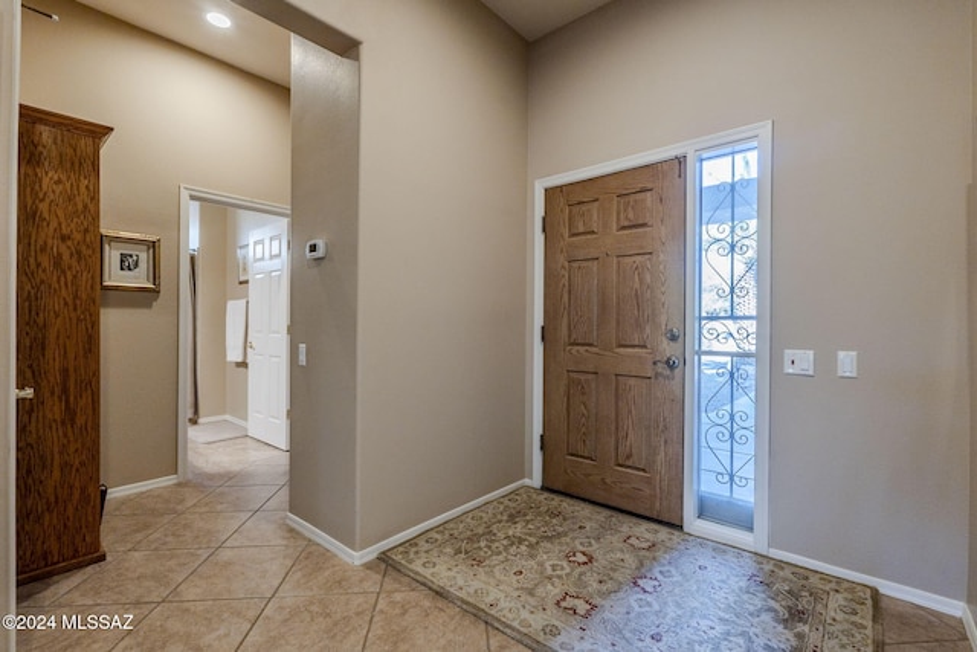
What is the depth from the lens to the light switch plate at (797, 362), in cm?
217.0
